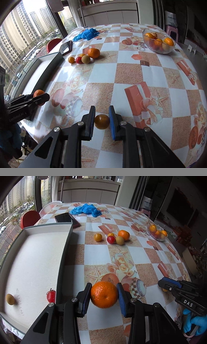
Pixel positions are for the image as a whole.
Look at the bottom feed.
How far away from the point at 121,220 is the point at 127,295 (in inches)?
14.32

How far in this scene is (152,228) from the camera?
28.5cm

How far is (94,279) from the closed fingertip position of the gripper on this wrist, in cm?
3.3

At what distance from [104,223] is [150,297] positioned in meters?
0.30

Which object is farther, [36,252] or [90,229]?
[90,229]

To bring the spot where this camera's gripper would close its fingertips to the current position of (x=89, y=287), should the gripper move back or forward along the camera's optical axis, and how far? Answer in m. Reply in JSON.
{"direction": "back", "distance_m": 0.025}

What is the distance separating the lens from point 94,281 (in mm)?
153

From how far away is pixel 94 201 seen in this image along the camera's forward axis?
1.19 metres

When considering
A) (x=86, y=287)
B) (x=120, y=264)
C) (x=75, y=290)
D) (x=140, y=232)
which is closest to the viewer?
(x=86, y=287)

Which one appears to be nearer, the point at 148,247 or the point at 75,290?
the point at 75,290

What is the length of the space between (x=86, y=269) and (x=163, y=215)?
301.2 centimetres

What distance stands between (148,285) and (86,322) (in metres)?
0.16

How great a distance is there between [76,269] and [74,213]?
0.31 metres

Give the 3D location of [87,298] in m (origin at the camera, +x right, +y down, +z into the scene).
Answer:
(-0.020, 0.039, 0.086)

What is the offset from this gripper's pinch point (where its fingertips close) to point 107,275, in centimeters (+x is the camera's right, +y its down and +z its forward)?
(0.8, -1.1, 3.6)

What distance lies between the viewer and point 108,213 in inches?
14.48

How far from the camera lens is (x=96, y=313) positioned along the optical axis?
4.71 inches

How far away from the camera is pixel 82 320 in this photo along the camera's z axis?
107 millimetres

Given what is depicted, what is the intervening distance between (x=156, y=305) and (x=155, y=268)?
17.5 cm

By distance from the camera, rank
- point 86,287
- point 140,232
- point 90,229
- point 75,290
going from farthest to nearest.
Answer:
point 140,232, point 90,229, point 75,290, point 86,287

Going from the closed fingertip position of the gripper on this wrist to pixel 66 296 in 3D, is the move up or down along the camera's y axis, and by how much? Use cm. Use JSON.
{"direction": "down", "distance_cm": 2.4}

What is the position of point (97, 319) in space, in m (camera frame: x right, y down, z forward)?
(-0.011, 0.095, 0.114)

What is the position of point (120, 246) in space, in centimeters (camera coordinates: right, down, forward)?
(4.8, -5.4, 22.8)

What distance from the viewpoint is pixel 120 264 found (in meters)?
0.19

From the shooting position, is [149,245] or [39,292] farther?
[149,245]

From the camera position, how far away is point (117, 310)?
0.13 metres

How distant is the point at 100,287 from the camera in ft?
0.32
